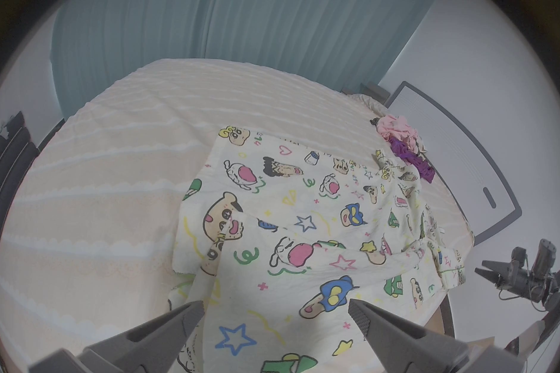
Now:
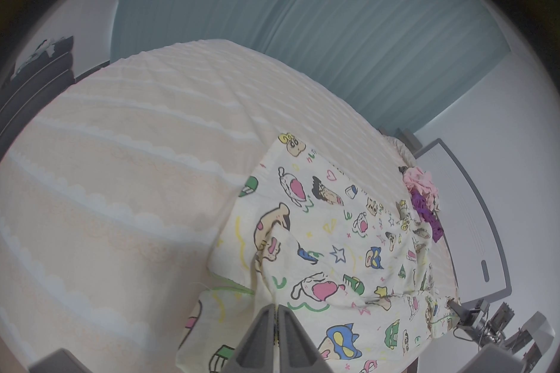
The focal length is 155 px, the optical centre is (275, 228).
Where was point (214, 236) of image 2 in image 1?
[171, 240]
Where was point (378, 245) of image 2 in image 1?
[354, 202]
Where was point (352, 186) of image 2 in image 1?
[311, 153]
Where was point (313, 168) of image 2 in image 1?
[263, 149]
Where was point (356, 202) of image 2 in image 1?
[320, 166]
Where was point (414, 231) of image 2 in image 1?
[400, 177]
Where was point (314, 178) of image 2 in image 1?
[266, 158]
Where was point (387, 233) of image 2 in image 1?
[365, 187]
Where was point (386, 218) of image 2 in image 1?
[361, 172]
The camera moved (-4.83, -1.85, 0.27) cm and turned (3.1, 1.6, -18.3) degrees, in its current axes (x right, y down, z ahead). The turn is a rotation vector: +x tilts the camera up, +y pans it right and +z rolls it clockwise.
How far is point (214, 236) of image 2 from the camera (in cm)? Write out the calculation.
Same point in image 1: (171, 240)
Lens distortion: too large to triangulate
Depth by eye ≈ 12.3 cm
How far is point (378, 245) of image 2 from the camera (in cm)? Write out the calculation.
Same point in image 1: (354, 202)
Lens distortion: too large to triangulate
Depth by eye ≈ 23.7 cm
